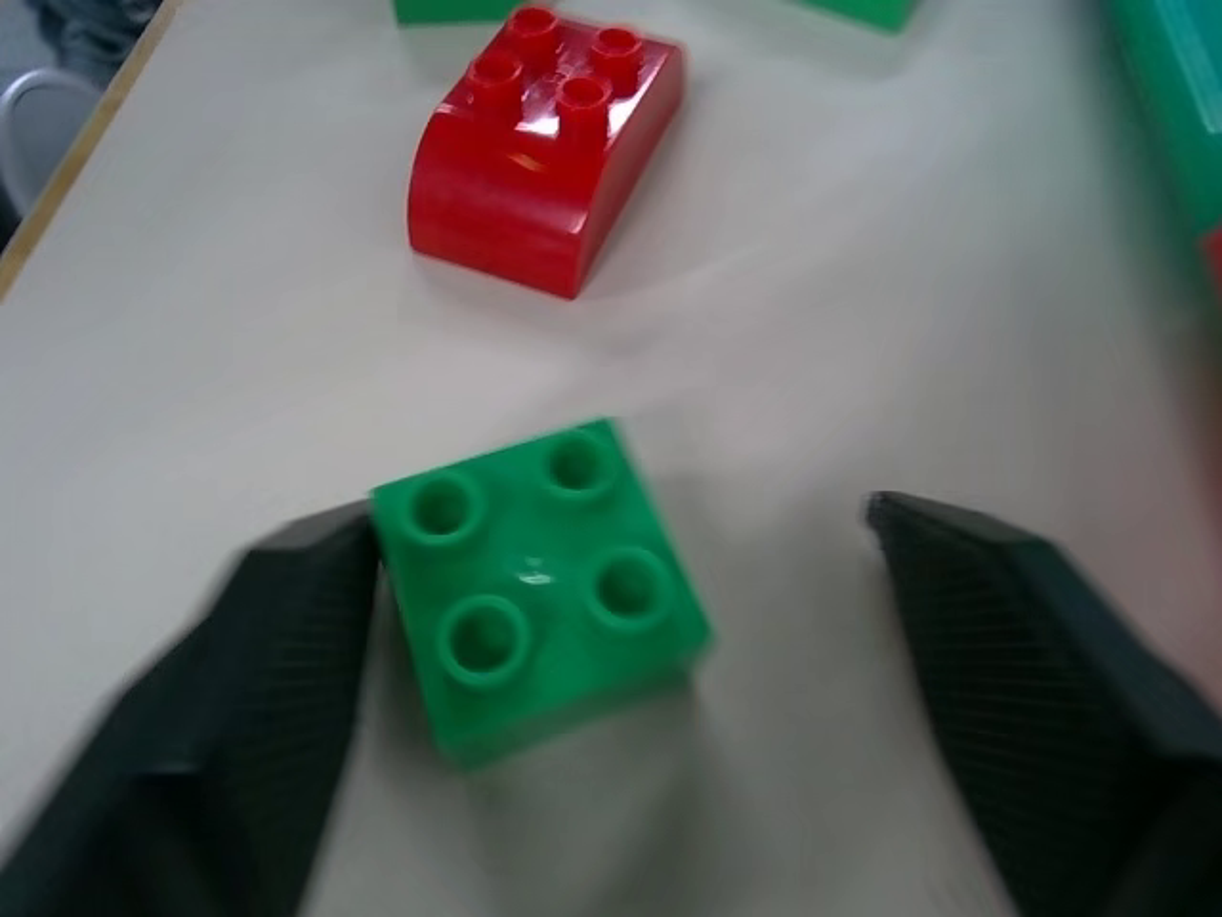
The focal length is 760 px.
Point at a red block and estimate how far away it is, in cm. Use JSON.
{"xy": [537, 148], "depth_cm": 12.5}
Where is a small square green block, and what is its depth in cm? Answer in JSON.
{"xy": [548, 606], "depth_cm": 8.8}
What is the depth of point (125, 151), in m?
0.150
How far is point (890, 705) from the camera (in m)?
0.098
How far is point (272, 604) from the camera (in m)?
0.068
